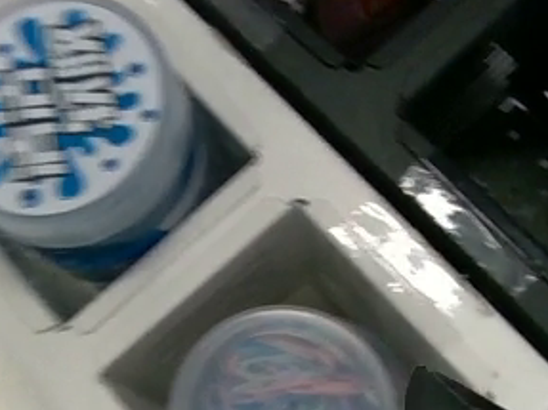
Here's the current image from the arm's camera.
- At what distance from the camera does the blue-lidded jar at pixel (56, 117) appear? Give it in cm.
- 18.8 centimetres
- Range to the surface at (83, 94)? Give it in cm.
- 18.9 centimetres
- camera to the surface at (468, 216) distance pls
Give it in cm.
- 20.9 centimetres
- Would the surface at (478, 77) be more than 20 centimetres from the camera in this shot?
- Yep
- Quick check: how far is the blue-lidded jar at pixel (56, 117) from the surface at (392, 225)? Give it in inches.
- 3.7 inches
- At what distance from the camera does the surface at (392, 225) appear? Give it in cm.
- 21.0 centimetres
